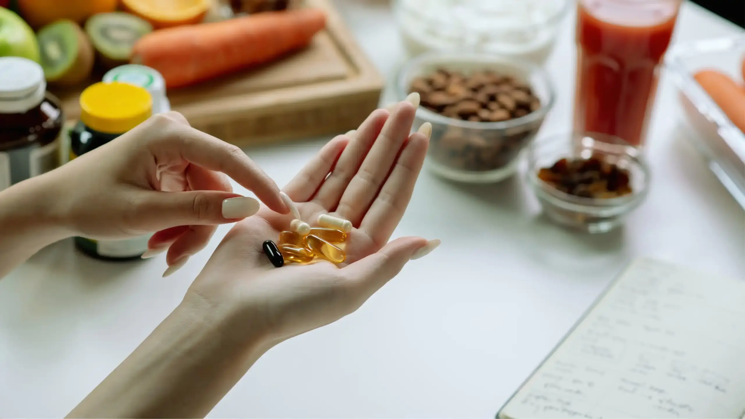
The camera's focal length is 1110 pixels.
- Between the glass jar at column 101, row 130 and the pile of supplement capsules at column 309, row 239, how far is it? Round it.
- 17 centimetres
- How far away from the viewer does the blurred fruit in background at column 115, row 36 sit? Round it.
- 89 centimetres
- which of the whole carrot at column 225, row 44 and the bottle cap at column 115, row 106 does the camera see from farther away
- the whole carrot
- Say whether the pile of supplement capsules at column 309, row 239 is located less than 50 centimetres from the camera that shot this. Reply YES or NO.
- NO
